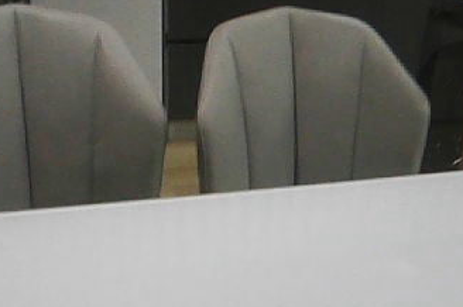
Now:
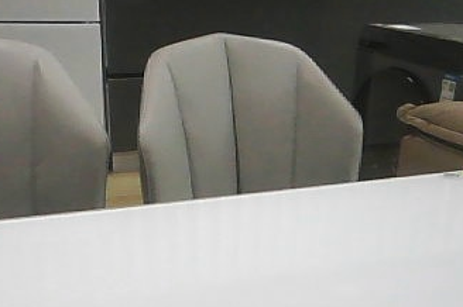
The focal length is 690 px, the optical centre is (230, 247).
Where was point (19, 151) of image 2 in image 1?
[78, 128]
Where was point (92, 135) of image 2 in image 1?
[150, 115]
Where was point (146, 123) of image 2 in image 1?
[205, 102]
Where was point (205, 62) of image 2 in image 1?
[268, 39]
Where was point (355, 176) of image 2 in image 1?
[417, 163]
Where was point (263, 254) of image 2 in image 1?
[320, 253]
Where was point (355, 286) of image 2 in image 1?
[414, 294]
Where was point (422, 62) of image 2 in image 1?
out of view
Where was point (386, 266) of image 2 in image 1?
[448, 273]
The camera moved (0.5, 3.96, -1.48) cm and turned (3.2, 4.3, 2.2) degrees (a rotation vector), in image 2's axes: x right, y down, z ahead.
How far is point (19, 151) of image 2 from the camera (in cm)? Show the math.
Same point in image 1: (78, 128)
Lens distortion: small
Without the rotation = (78, 128) rotated by (-3.2, -4.3, -2.2) degrees = (20, 172)
Shift in y = 172 - 151 = 21 px
Pixels from centre = 172 - 247 = -75 px
Depth = (focal length * move down - pixels from centre * move ahead) / shift = (690 * 3.96 - (-75) * (-1.48)) / 21 = (2732.4 - 111) / 21 = 2621.4 / 21 = 124.8 cm
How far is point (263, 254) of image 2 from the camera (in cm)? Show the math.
Same point in image 1: (320, 253)
Lens distortion: small
Without the rotation = (320, 253) rotated by (-3.2, -4.3, -2.2) degrees = (269, 289)
Shift in y = 289 - 254 = 35 px
Pixels from centre = 289 - 247 = 42 px
Depth = (focal length * move down - pixels from centre * move ahead) / shift = (690 * 3.96 - 42 * (-1.48)) / 35 = (2732.4 - (-62.16)) / 35 = 2794.56 / 35 = 79.8 cm
